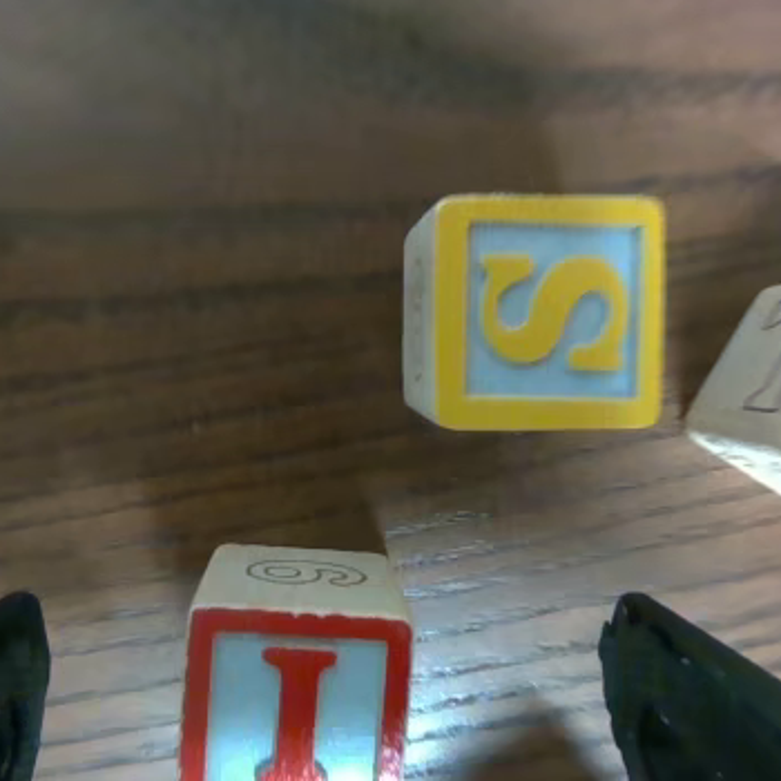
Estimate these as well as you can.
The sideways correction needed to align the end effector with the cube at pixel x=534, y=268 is 2.8 cm right.
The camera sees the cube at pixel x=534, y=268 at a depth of 9.3 cm.
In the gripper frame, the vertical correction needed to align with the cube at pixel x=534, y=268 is 4.4 cm up.
